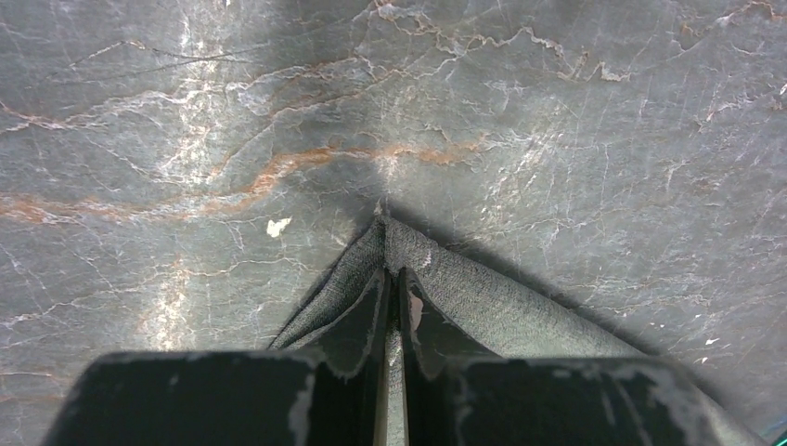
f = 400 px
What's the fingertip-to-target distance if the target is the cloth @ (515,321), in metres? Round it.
About 0.08 metres

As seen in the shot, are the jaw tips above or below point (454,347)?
Above

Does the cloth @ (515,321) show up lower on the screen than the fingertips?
Yes

